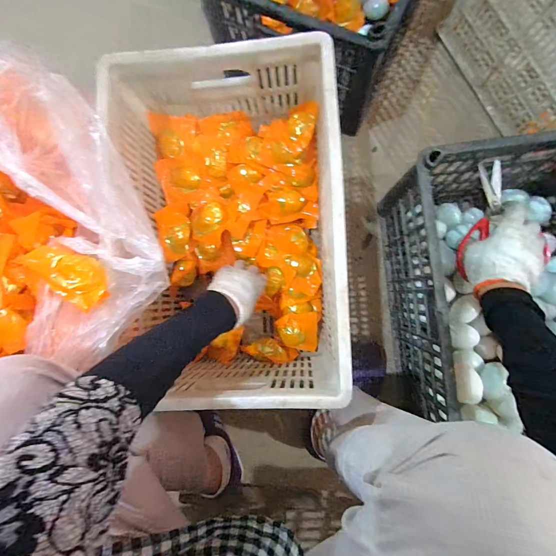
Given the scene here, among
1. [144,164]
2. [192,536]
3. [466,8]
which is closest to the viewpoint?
[192,536]

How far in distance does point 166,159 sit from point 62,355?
1.155 ft

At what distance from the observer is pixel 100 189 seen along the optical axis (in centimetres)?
37.7

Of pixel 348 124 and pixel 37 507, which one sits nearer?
pixel 37 507

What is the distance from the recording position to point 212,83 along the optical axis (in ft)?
1.49

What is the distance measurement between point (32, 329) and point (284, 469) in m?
0.51

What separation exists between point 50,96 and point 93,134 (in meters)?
0.06

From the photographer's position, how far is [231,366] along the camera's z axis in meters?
0.54

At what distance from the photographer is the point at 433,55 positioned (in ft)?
2.11

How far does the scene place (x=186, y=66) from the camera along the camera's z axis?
0.41 meters

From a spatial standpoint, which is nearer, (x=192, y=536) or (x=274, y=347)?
(x=192, y=536)

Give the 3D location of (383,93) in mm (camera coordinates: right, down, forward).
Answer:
(222, -389, 651)

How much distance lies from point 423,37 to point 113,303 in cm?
78.3

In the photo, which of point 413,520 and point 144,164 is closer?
point 413,520

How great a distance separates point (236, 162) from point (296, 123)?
120 mm

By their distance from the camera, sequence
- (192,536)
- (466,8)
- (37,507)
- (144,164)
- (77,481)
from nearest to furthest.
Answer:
1. (37,507)
2. (77,481)
3. (192,536)
4. (144,164)
5. (466,8)

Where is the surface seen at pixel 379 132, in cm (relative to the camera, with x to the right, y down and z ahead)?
(21.4, -30.7, 64.9)

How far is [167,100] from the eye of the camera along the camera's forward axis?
1.598 feet

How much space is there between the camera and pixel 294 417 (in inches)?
25.17

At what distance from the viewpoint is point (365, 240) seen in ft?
2.06

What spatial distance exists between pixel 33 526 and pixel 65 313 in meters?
0.25

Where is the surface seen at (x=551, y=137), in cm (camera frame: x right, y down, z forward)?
(35.8, -18.4, 40.3)

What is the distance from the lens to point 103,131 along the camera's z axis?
1.328 feet
